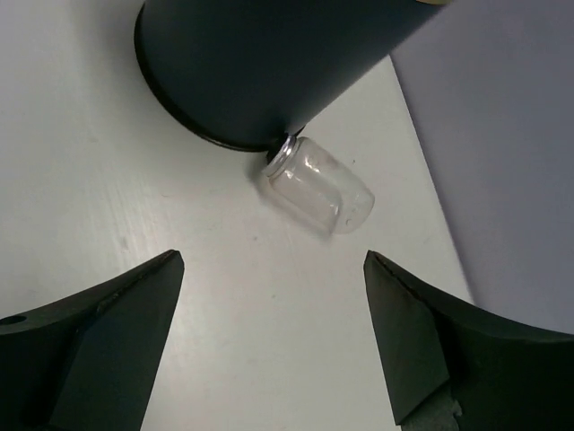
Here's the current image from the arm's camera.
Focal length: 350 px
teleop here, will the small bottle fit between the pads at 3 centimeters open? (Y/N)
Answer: N
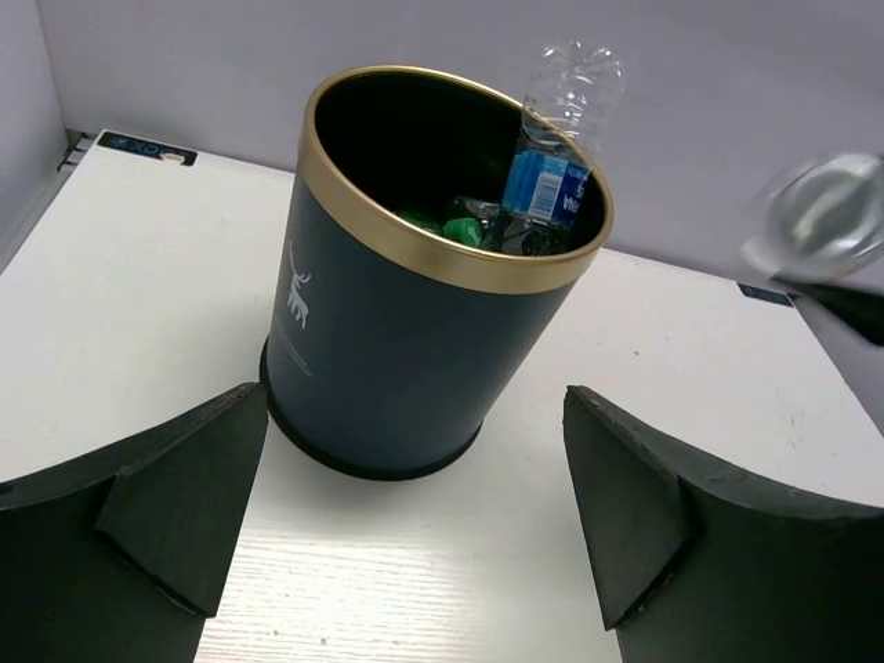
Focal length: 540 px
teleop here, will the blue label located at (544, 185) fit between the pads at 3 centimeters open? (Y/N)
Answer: N
